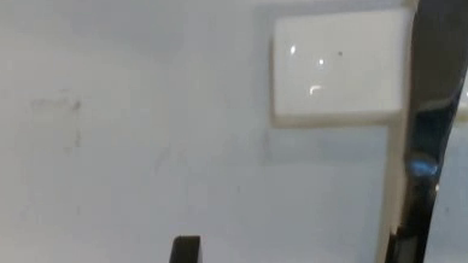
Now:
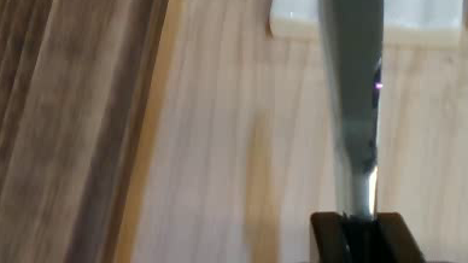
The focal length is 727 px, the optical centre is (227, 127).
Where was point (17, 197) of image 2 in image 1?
out of view
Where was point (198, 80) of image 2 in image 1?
out of view
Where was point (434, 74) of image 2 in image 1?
out of view
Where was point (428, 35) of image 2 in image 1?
out of view
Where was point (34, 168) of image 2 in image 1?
out of view
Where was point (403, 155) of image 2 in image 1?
out of view
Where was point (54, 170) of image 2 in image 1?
out of view
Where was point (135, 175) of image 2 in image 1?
out of view
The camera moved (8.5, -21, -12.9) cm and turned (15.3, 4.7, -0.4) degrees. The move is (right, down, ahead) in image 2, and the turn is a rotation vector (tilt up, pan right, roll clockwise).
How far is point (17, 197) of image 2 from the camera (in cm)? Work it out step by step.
In image 1: out of view, so can't triangulate
Estimated depth ≈ 30.1 cm
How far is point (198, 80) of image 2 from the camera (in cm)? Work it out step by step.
In image 1: out of view, so can't triangulate
Estimated depth ≈ 43.4 cm
